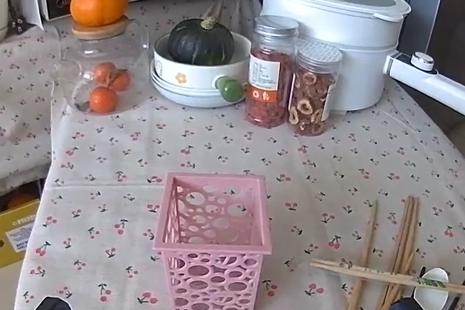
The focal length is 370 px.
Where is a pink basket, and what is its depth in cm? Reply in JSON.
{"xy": [214, 226], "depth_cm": 32.7}
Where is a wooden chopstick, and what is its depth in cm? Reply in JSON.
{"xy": [339, 267], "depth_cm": 33.9}
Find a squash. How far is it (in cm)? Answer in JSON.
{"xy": [99, 1], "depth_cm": 42.8}
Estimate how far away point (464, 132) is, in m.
1.152
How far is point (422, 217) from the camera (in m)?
0.413
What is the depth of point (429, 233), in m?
0.395
